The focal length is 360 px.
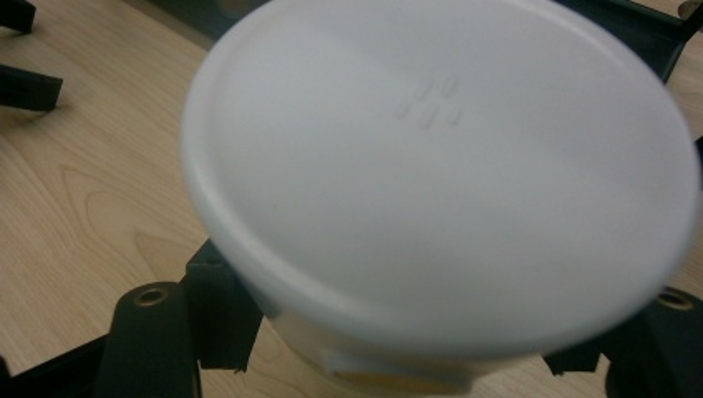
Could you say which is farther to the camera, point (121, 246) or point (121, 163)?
point (121, 163)

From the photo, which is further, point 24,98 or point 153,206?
point 24,98

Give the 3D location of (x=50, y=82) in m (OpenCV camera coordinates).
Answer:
(-0.186, -0.072, 0.221)

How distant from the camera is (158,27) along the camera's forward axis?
27.2cm

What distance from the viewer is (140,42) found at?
10.35 inches

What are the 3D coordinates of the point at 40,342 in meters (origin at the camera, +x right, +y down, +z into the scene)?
(-0.138, 0.064, 0.159)

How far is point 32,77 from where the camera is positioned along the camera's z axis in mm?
216

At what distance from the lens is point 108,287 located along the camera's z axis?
0.565ft

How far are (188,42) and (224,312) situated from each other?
24.8cm

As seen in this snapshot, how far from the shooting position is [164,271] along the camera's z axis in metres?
0.177

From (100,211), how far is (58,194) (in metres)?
0.029

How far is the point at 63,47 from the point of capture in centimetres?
26.1

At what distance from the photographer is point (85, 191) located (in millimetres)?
199

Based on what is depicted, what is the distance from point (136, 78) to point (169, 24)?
0.061m

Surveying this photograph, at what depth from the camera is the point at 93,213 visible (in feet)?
0.630

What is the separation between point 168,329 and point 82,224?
16.3cm

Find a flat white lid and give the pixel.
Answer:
[440,166]

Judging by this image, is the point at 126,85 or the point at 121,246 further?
the point at 126,85
